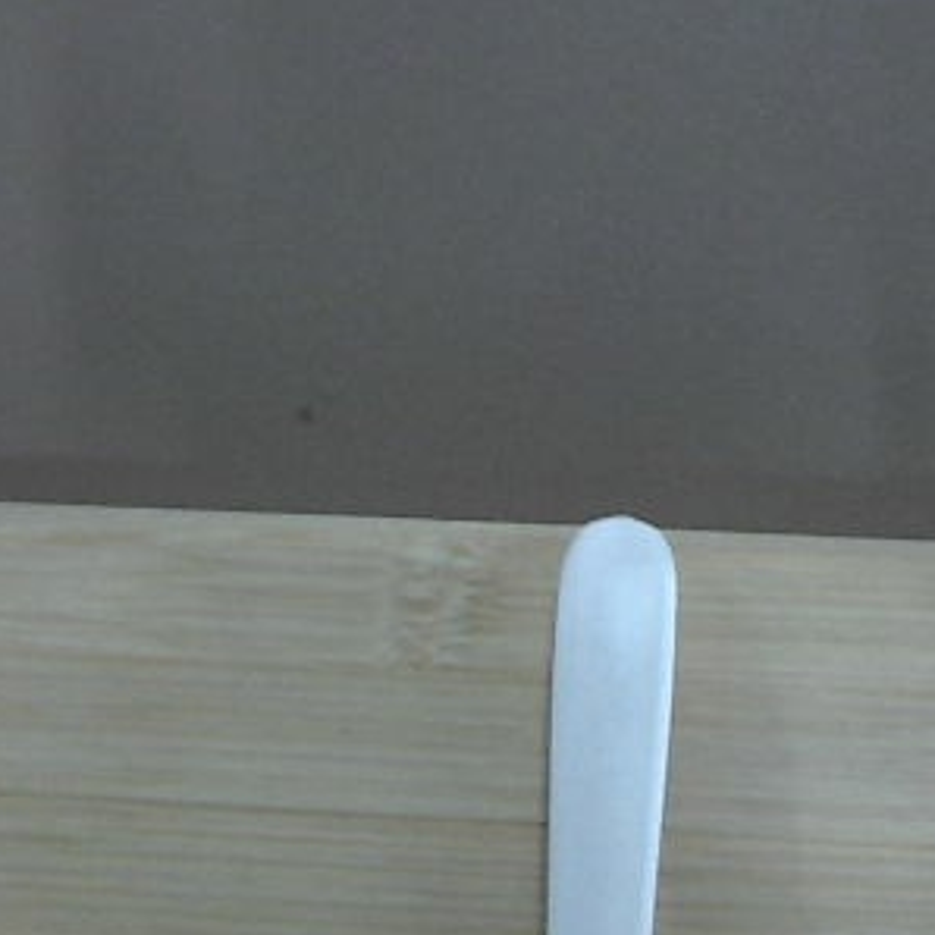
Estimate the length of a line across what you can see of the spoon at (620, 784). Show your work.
Real span ≈ 1.6 cm
Opposite edges: (551, 781), (664, 786)
Span in pixels = √((664 - 551)² + (786 - 781)²) = 113 px
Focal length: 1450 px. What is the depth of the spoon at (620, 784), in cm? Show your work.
Depth = focal length × real span / span in pixels = 1450 × 1.6 / 113 = 20.5 cm
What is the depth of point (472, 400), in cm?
23.3
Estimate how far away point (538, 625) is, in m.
0.215
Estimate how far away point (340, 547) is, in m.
0.216
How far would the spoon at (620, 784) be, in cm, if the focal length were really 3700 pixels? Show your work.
Depth = focal length × real span / span in pixels = 3700 × 1.6 / 113 = 52.4 cm
